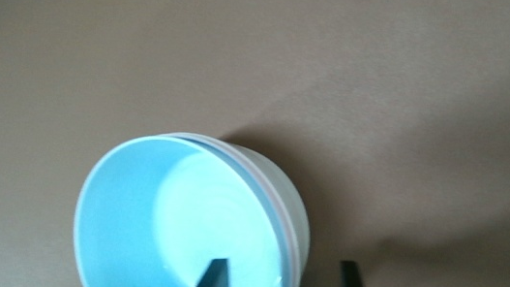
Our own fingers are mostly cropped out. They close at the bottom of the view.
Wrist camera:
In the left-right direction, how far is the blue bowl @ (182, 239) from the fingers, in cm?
6.8 cm left
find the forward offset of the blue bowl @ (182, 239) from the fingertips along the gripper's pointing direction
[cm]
around 6.9 cm
